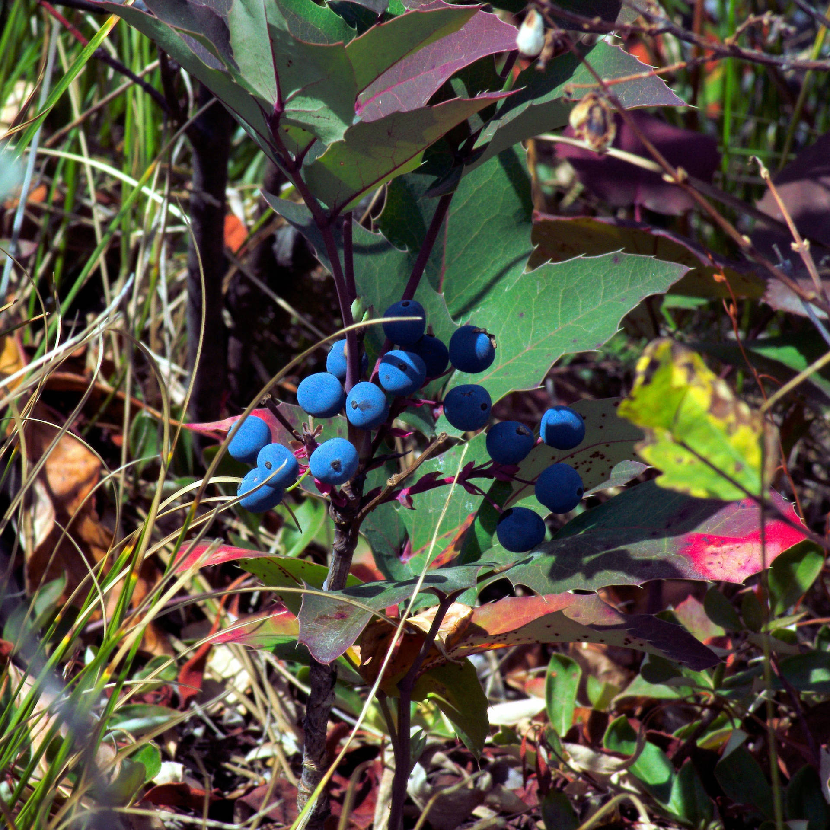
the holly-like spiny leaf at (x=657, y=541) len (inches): 2
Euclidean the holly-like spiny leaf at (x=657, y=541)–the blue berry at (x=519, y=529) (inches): 1
